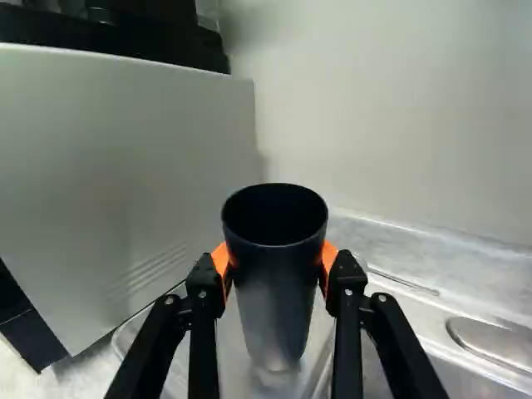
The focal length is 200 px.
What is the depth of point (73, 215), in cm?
18.6
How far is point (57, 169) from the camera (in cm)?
17.0
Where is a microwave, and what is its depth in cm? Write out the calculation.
Position in the image: (124, 182)
Edge pixels: (133, 59), (133, 314)
Size in pixels = 314 - 59 = 255 px
Actual size ≈ 30.2 cm
Depth = focal length * actual size / size in pixels = 200 * 30.2 / 255 = 23.7 cm
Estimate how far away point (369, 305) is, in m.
0.120
